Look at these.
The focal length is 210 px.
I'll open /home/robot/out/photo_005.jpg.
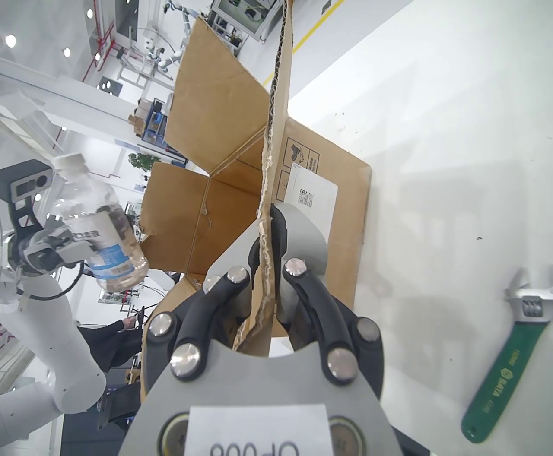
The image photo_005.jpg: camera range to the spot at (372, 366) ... 5.9 centimetres
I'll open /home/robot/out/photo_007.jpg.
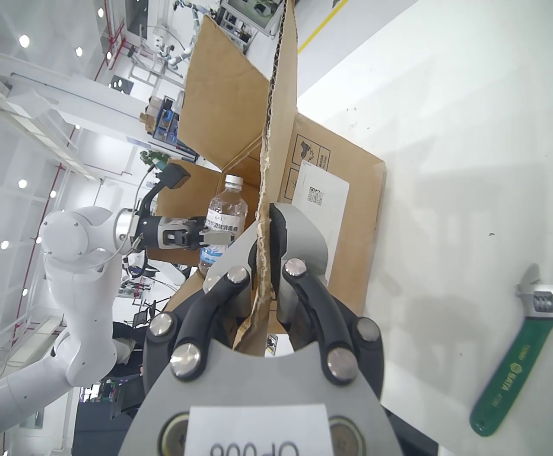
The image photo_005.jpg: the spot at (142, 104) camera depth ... 454.1 centimetres
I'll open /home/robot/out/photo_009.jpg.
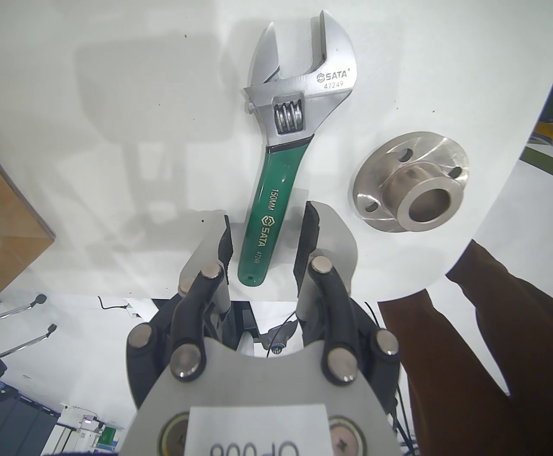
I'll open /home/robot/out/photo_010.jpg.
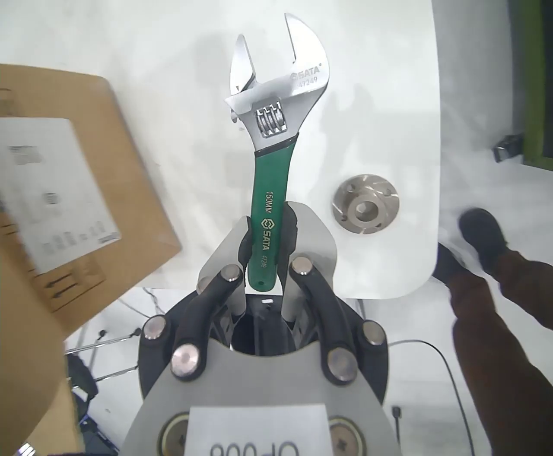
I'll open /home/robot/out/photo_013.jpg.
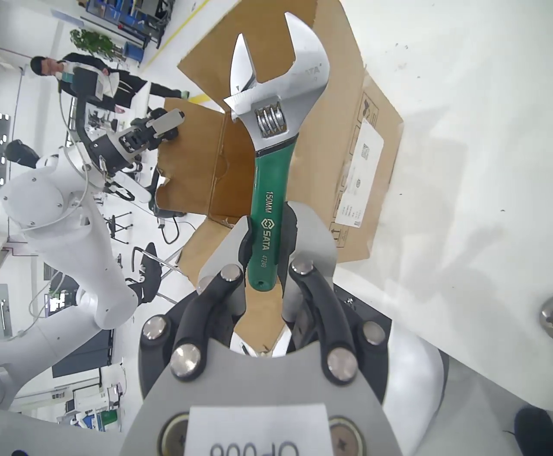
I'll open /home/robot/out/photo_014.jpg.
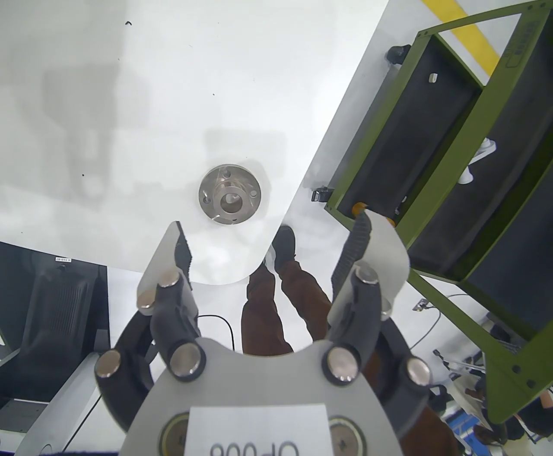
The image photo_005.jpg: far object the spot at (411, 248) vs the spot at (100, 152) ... The spot at (100, 152)
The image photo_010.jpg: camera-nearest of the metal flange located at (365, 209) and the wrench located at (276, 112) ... The wrench
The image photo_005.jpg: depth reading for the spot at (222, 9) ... 282.5 centimetres
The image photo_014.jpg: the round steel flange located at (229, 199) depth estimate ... 18.0 centimetres
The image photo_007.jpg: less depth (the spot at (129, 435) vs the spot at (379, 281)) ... The spot at (129, 435)
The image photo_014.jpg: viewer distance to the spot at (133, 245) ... 20.1 centimetres
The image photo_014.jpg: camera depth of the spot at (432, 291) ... 42.7 centimetres
